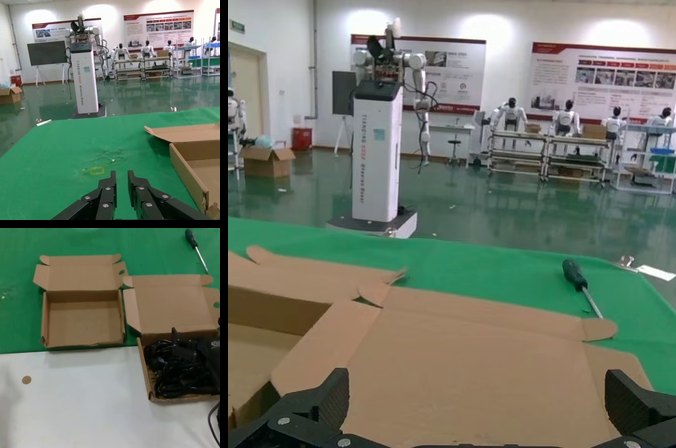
**Does the spot at pixel (328, 71) appear closer to the camera than the lid at (475, 345) in this picture? Reply YES or NO.**
NO

**Looking at this photo, what's the depth of the spot at pixel (427, 43) (meters)?**
It's about 6.30 m away.

**Could you estimate how much farther the spot at pixel (258, 51) is from the camera than the spot at pixel (541, 264) (meters)?**
The spot at pixel (258, 51) is 5.05 m farther back.

**Which is closer to the camera if you compare the spot at pixel (277, 49) and the spot at pixel (359, 157)?**
The spot at pixel (359, 157) is closer to the camera.

**i need the depth for the spot at pixel (606, 165)
In meters, please.**
Approximately 6.14 m.

**Could you tell me how far apart the spot at pixel (258, 51) and the lid at (475, 345) really are (meters)?**
Looks like 6.88 m.

